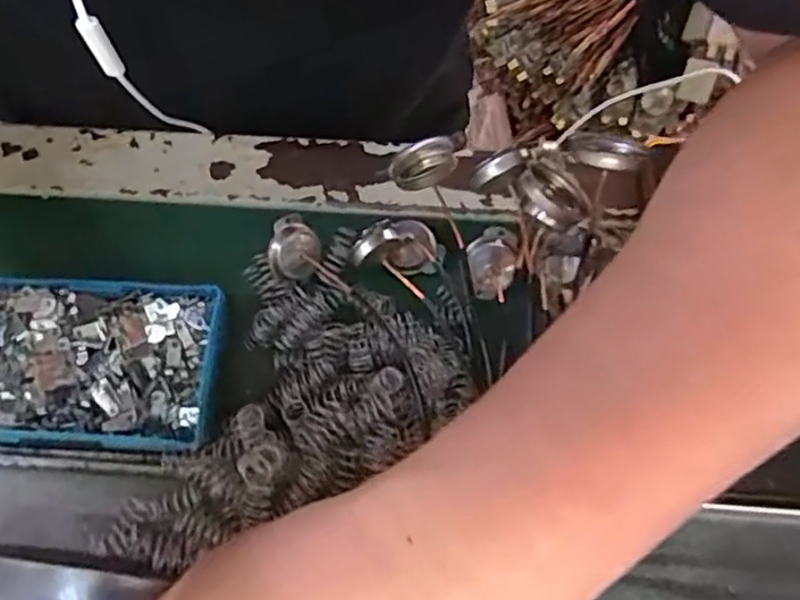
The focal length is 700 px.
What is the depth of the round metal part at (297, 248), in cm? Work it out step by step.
Edges: (294, 214), (294, 282)
True size ≈ 3.2 cm
Size in pixels = 282 - 214 = 68 px
Distance from the camera = focal length * true size / size in pixels = 700 * 3.2 / 68 = 32.9 cm
